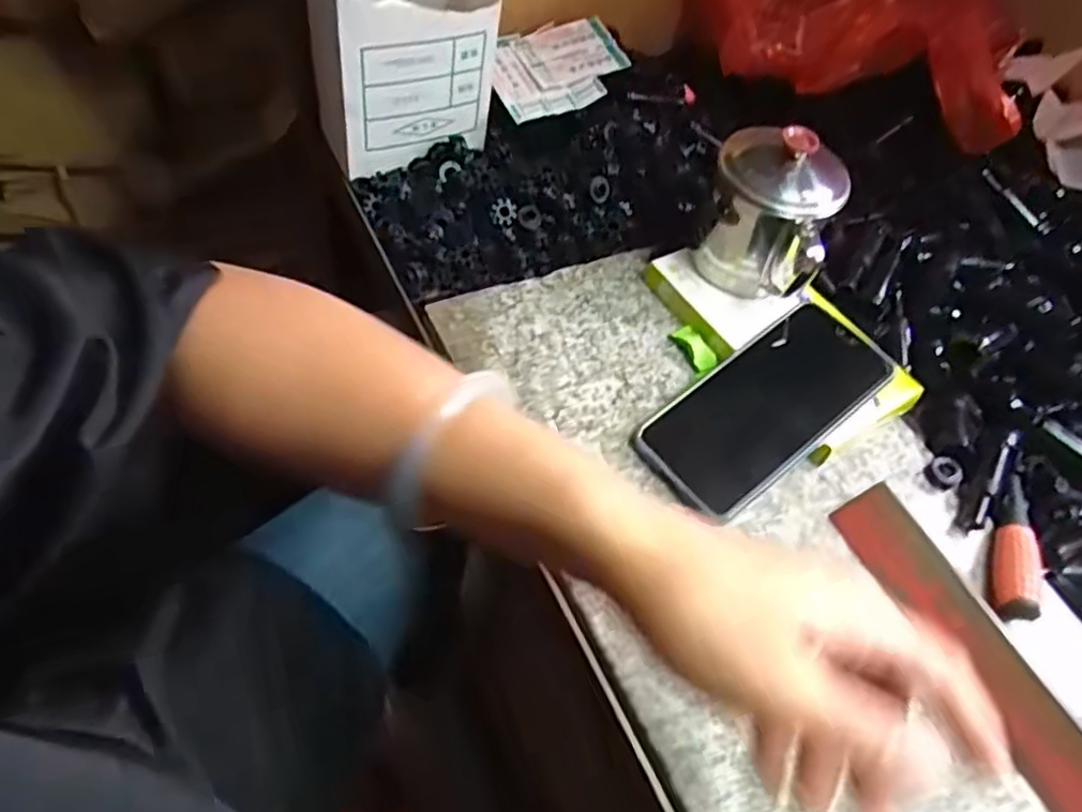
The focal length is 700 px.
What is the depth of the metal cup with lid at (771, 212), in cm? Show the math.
Opposite edges: (797, 125), (750, 299)
Real size across the line of sight ≈ 11.7 cm
Size in pixels = √((797 − 750)² + (299 − 125)²) = 180 px
Depth = focal length × real size / size in pixels = 700 × 11.7 / 180 = 45.5 cm
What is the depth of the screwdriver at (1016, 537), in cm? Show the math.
Opposite edges: (1016, 474), (1015, 620)
Real size across the line of sight ≈ 8.4 cm
Size in pixels = √((1016 − 1015)² + (620 − 474)²) = 146 px
Depth = focal length × real size / size in pixels = 700 × 8.4 / 146 = 40.3 cm
